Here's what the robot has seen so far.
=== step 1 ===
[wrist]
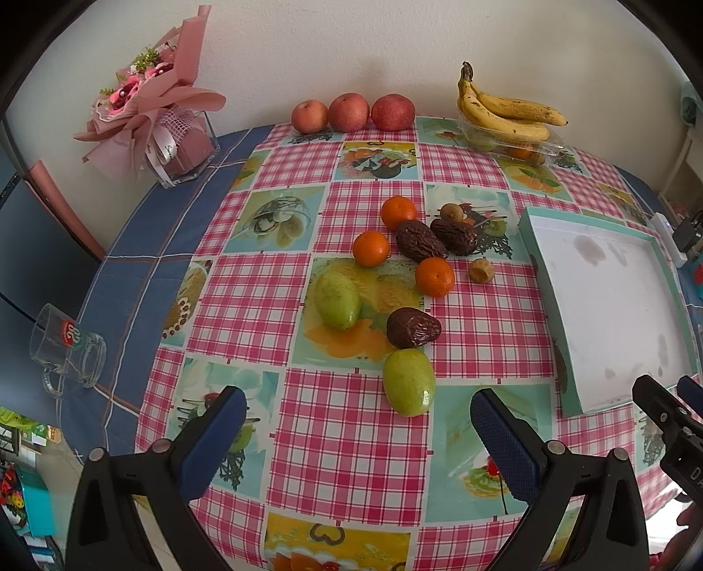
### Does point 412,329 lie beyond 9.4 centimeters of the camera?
Yes

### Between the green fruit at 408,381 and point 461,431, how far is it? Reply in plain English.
Close to 6.7 centimeters.

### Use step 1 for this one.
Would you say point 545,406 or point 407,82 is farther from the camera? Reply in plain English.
I think point 407,82.

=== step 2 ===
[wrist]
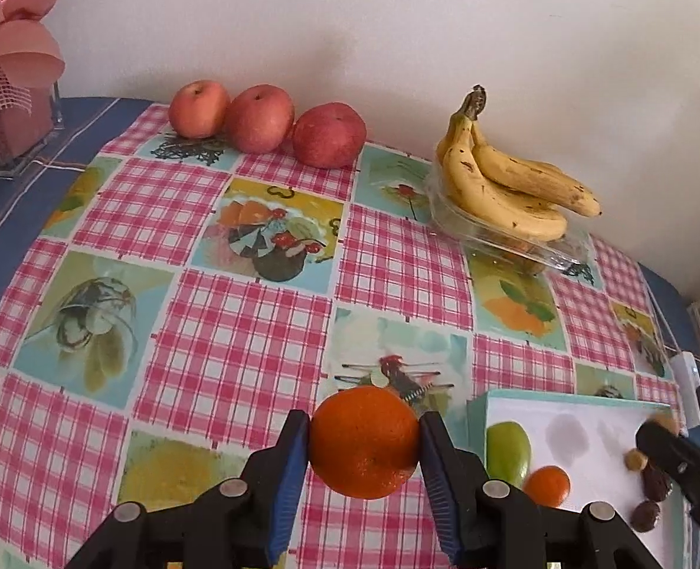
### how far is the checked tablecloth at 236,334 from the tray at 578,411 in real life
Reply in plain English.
I get 31.3 centimeters.

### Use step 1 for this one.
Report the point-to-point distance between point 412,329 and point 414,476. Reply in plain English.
Best guess: 11.6 centimeters.

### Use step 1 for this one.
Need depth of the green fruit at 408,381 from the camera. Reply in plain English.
Close to 17.9 centimeters.

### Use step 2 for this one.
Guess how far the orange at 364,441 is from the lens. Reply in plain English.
That's 9.9 centimeters.

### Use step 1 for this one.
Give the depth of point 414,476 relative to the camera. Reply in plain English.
The camera is 17.4 centimeters from point 414,476.

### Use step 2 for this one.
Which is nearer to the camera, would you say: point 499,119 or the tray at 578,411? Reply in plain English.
The tray at 578,411, I think.

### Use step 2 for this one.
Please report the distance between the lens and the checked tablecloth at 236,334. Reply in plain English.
25.1 centimeters.

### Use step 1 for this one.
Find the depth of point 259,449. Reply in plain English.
Looks like 19.4 centimeters.

